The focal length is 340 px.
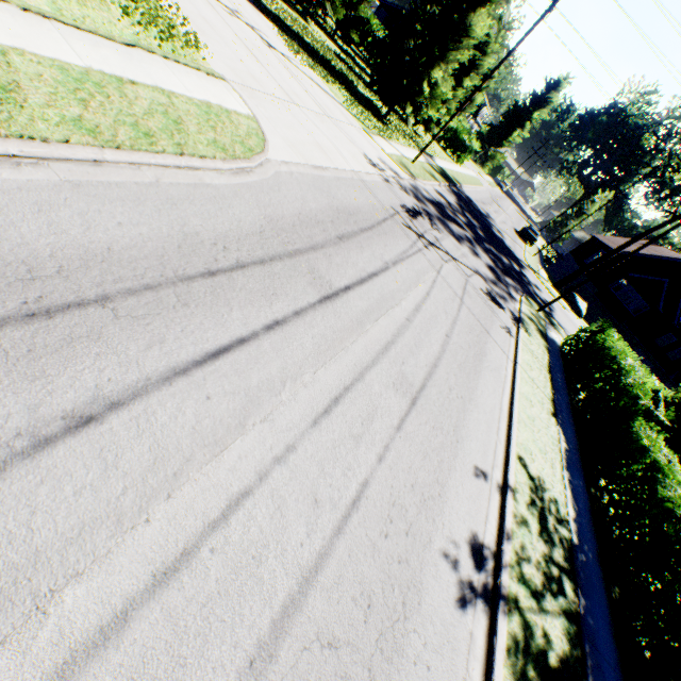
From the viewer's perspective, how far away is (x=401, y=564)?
14.7 feet

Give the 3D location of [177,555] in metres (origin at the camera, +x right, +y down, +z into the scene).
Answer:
(-1.44, 1.91, 3.01)

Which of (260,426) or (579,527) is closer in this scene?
(260,426)

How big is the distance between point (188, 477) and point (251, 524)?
818mm

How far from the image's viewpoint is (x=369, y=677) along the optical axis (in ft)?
11.4

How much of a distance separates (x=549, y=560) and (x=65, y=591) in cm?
770

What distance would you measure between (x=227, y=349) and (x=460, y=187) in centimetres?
3180

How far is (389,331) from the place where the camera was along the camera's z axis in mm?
7707

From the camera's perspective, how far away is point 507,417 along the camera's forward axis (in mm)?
9312

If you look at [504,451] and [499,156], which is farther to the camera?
[499,156]

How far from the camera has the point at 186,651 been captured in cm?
271

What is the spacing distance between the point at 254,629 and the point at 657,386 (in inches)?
879

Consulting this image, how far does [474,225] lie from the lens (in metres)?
23.8

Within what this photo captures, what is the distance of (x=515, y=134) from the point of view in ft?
198

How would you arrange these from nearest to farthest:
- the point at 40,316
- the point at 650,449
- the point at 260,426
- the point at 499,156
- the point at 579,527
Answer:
1. the point at 40,316
2. the point at 260,426
3. the point at 579,527
4. the point at 650,449
5. the point at 499,156

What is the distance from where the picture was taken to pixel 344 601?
373 centimetres

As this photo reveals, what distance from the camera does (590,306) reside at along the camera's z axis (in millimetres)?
40344

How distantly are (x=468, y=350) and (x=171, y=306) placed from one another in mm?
8369

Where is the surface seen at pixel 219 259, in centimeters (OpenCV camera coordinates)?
(-193, -130, 545)

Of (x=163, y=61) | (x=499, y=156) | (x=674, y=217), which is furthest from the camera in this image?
(x=499, y=156)

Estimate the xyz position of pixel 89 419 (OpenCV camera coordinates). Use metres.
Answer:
(-2.32, 0.73, 3.15)

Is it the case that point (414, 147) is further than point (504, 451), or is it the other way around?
point (414, 147)

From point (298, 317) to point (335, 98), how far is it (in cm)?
1682
